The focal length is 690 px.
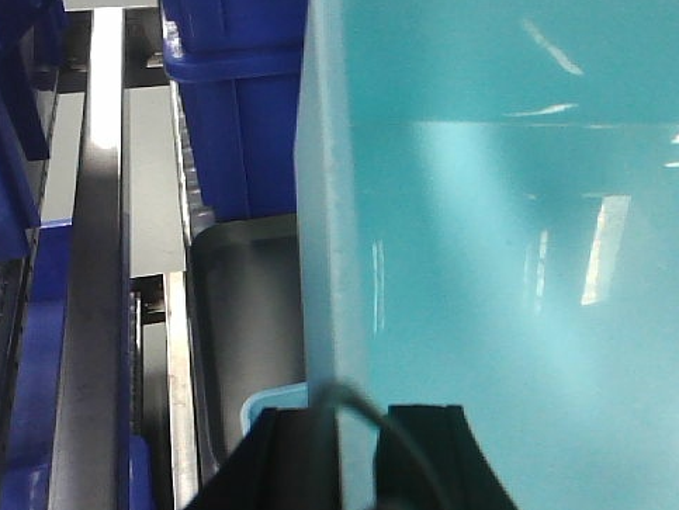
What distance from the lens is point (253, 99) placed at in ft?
1.766

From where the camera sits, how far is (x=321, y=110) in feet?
0.475

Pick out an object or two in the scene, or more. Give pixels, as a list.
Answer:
- pale rim lip [266, 403]

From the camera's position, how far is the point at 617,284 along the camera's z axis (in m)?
0.223

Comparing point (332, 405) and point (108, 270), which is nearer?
point (332, 405)

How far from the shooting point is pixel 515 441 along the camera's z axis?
21.3 cm

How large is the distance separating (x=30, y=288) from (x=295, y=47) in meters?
0.290

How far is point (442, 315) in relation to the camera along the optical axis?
8.77 inches

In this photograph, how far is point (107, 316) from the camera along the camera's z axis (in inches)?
19.13

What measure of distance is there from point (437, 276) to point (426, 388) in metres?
0.037

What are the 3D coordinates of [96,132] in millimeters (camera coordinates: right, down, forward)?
(-225, -114, 649)

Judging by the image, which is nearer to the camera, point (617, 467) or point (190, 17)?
point (617, 467)

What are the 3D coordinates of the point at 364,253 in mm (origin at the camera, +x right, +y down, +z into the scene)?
(9, 0, 247)

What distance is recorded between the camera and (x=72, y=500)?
38.1 cm

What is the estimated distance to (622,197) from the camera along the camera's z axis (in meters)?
0.227

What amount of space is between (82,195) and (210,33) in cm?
18.5

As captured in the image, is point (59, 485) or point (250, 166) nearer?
point (59, 485)

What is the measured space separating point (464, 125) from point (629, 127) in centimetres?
5.7
